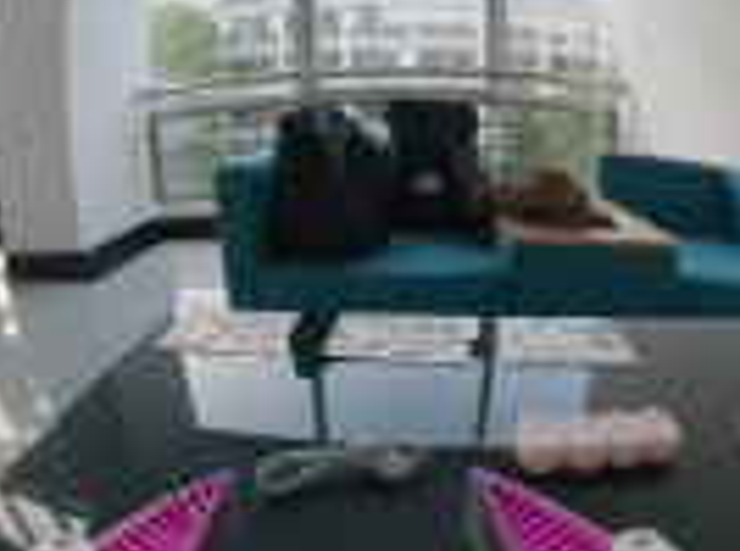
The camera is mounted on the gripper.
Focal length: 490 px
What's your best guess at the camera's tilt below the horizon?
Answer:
20°
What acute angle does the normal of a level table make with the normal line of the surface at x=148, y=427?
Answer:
0°
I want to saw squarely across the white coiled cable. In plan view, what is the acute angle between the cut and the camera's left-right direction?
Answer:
81°
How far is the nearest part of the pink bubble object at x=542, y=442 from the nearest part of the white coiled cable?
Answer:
89 mm
